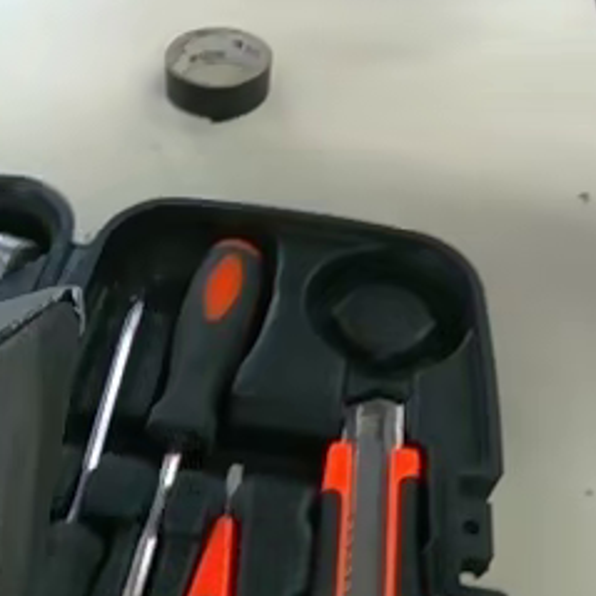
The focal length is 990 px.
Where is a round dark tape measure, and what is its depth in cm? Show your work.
Location: (218, 68)
Opposite edges: (165, 74), (270, 74)
Apparent size = 270 - 165 = 105 px
True size ≈ 4.7 cm
Distance = focal length * true size / apparent size = 990 * 4.7 / 105 = 44.3 cm
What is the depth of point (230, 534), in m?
0.268
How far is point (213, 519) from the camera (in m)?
0.274
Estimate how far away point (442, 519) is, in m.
0.271
